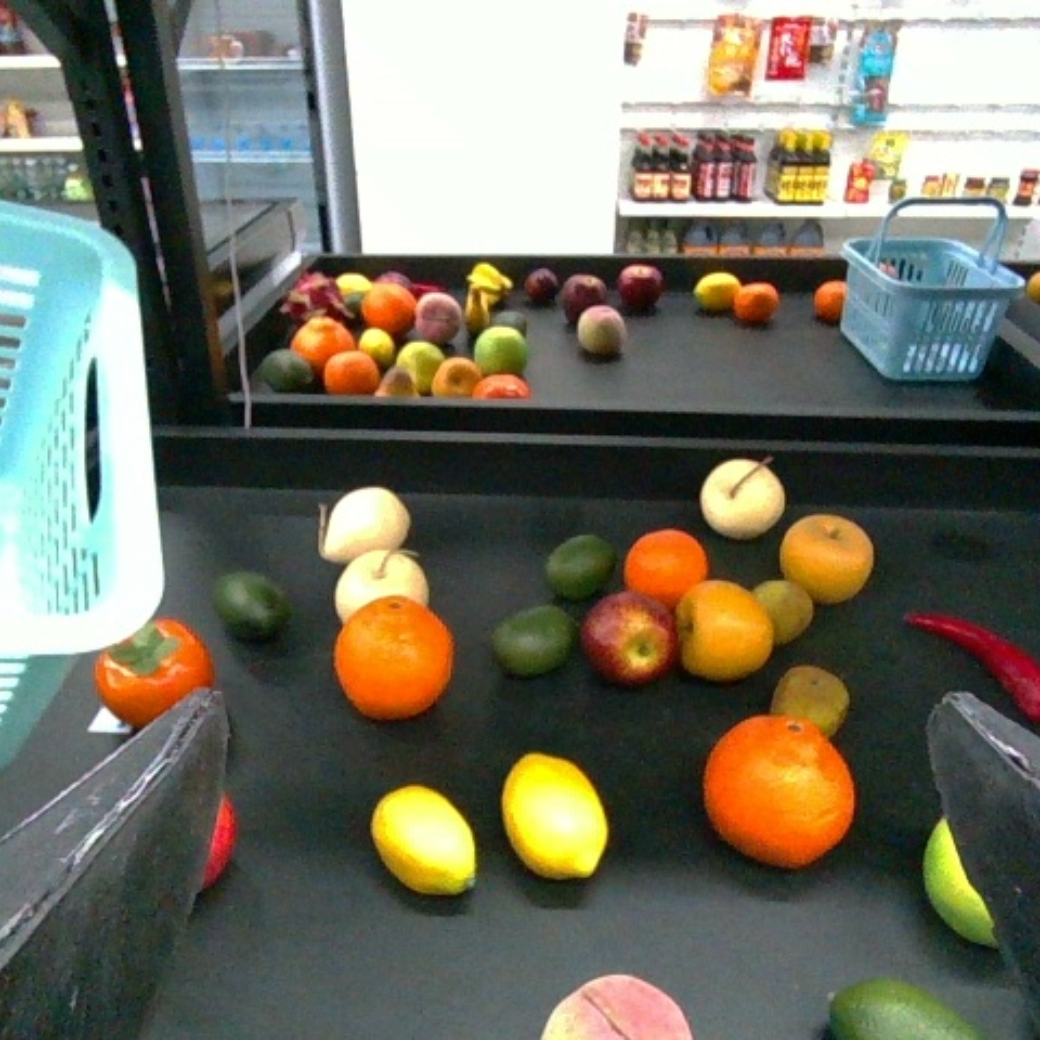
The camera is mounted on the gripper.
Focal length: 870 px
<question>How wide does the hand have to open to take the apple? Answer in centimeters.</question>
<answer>Something like 8.2 centimetres.</answer>
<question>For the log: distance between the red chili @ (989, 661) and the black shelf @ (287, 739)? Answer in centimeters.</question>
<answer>About 61.9 centimetres, straight-line.</answer>
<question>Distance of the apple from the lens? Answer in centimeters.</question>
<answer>Its depth is about 73.6 centimetres.</answer>
